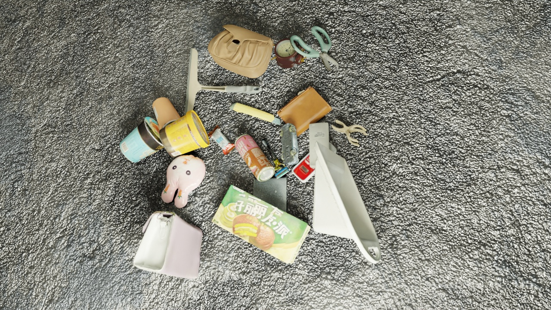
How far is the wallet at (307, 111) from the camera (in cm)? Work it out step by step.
Opposite edges: (285, 122), (319, 94)
True span across the view: about 13.1 cm
Apparent span = sqrt((319 - 285)^2 + (122 - 94)^2) = 44 px
Focal length: about 390 px
Depth = focal length * true span / apparent span = 390 * 13.1 / 44 = 116.1 cm
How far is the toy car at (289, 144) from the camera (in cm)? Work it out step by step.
Opposite edges: (289, 123), (290, 165)
True span across the view: about 12.0 cm
Apparent span = sqrt((290 - 289)^2 + (165 - 123)^2) = 42 px
Depth = focal length * true span / apparent span = 390 * 12.0 / 42 = 111.4 cm
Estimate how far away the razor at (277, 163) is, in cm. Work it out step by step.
Opposite edges: (262, 140), (287, 173)
True span across the view: about 12.0 cm
Apparent span = sqrt((287 - 262)^2 + (173 - 140)^2) = 41 px
Depth = focal length * true span / apparent span = 390 * 12.0 / 41 = 114.1 cm
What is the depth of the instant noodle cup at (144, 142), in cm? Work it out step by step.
Opposite edges: (121, 150), (159, 129)
True span across the view: about 13.7 cm
Apparent span = sqrt((159 - 121)^2 + (150 - 129)^2) = 43 px
Depth = focal length * true span / apparent span = 390 * 13.7 / 43 = 124.3 cm
